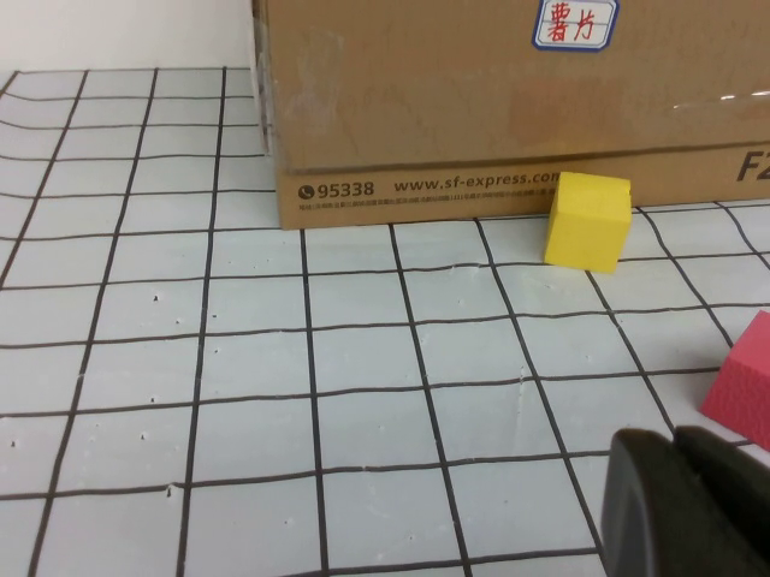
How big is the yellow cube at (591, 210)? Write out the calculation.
True size: about 4.7 cm
Opposite edges: (582, 268), (597, 176)
Apparent size = sqrt((597 - 582)^2 + (268 - 176)^2) = 93 px
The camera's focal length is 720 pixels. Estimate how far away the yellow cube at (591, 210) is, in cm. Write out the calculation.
Distance from the camera = focal length * true size / apparent size = 720 * 4.7 / 93 = 36.4 cm
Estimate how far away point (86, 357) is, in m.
0.32
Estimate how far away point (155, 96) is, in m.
0.51
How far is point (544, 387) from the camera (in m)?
0.31
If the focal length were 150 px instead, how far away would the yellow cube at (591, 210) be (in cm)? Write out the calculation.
Distance from the camera = focal length * true size / apparent size = 150 * 4.7 / 93 = 7.6 cm
